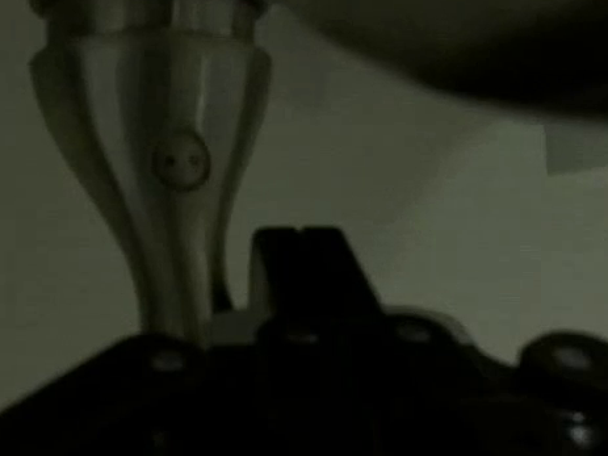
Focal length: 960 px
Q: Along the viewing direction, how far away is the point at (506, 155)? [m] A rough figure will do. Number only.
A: 0.35
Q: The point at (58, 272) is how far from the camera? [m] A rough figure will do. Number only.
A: 0.29
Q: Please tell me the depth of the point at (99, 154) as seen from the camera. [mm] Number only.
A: 168
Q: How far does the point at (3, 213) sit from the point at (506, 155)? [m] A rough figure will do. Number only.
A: 0.17
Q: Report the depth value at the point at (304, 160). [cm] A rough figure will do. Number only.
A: 32
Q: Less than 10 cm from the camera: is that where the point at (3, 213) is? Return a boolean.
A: False
